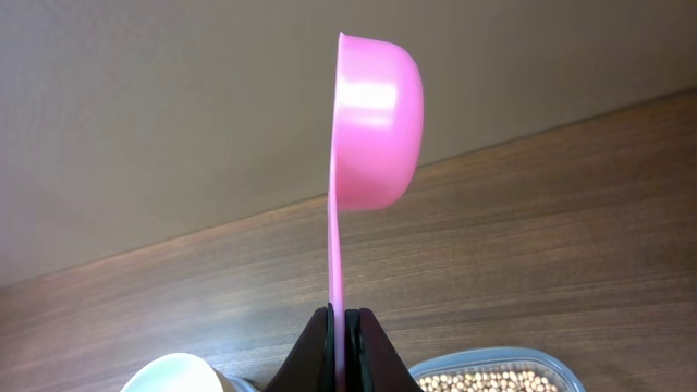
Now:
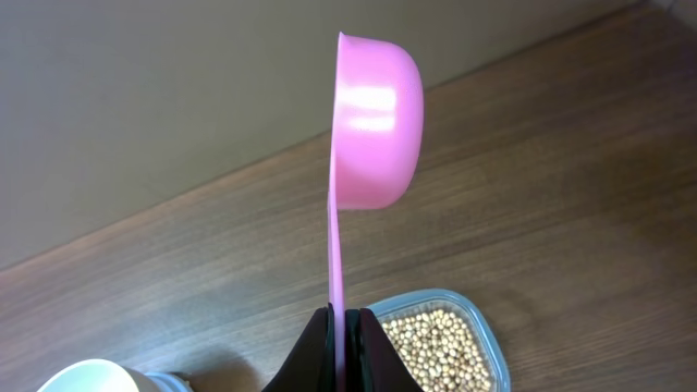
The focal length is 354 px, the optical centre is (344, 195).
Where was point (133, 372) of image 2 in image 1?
[216, 371]
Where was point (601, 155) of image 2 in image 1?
out of view
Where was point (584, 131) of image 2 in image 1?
out of view
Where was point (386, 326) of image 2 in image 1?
[469, 377]
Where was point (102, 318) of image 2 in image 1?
[190, 314]
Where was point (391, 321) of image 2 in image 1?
[475, 374]
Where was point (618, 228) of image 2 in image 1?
out of view
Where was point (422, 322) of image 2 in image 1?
[508, 381]
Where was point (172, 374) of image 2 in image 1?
[246, 380]
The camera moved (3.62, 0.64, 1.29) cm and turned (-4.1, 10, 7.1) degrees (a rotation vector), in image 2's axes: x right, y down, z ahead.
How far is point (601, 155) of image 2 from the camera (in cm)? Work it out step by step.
Match in image 1: out of view, so can't triangulate
Depth ~ 40.4 cm
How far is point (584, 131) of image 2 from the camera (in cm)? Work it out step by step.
Match in image 1: out of view, so can't triangulate
Depth ~ 42.3 cm
